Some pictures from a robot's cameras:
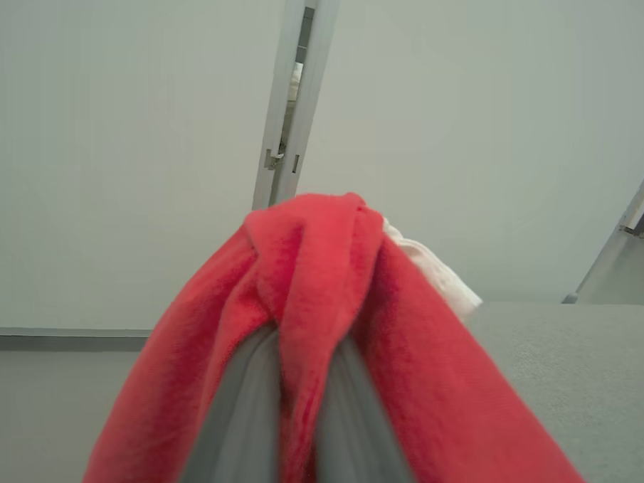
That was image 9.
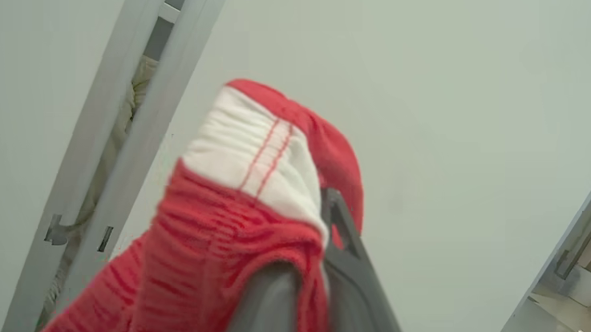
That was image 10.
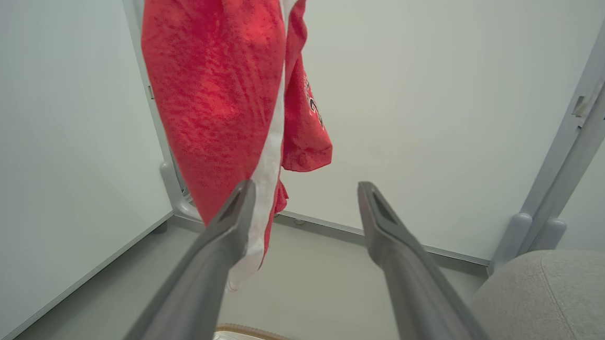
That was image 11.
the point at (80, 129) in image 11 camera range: 55.6 centimeters
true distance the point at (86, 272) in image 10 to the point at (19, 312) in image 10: 9.0 centimeters
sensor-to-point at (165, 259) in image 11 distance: 77.9 centimeters
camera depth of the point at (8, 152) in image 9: 53.0 centimeters
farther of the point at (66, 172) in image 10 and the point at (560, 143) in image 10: The point at (560, 143) in image 10
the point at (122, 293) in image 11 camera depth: 66.4 centimeters
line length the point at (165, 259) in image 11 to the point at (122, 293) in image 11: 14.6 centimeters
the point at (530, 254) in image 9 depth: 92.7 centimeters
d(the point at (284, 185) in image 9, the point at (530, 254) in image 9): 65.5 centimeters
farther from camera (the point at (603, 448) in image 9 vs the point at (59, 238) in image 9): The point at (59, 238) in image 9
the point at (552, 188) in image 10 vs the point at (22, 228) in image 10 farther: The point at (552, 188) in image 10
